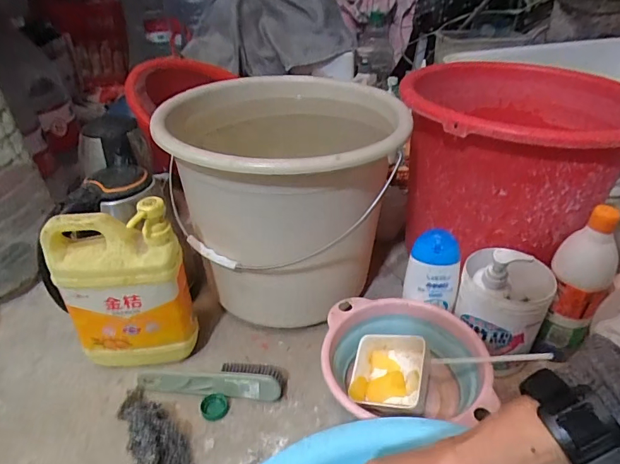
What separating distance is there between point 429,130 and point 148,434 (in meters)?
0.49

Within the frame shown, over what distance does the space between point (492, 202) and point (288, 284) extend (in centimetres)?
28.7

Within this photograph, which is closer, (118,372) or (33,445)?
(33,445)

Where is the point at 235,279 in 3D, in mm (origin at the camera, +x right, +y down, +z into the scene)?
(-104, 66, 613)

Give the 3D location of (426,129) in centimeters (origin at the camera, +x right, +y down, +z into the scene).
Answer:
(15.5, -13.7, 58.7)

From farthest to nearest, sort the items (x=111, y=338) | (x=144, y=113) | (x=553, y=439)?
1. (x=144, y=113)
2. (x=111, y=338)
3. (x=553, y=439)

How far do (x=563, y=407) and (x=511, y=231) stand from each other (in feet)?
1.18

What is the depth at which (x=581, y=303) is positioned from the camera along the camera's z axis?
21.45 inches

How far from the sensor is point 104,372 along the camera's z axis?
0.59m

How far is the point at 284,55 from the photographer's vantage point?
1151 millimetres

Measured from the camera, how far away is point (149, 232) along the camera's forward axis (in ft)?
1.67

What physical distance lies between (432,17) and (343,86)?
861 mm

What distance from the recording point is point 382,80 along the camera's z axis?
1.35 meters

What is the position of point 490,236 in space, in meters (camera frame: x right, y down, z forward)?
(0.247, 0.006, 0.602)

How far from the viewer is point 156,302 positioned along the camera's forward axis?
21.18 inches

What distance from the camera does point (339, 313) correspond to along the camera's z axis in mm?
569

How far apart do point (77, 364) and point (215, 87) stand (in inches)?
18.01

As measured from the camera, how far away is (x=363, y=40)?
1.35 metres

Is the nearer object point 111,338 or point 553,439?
point 553,439

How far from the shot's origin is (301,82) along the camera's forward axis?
28.56 inches

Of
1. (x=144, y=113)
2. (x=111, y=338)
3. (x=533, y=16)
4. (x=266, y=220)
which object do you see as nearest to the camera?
(x=266, y=220)

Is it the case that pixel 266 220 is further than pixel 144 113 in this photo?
No
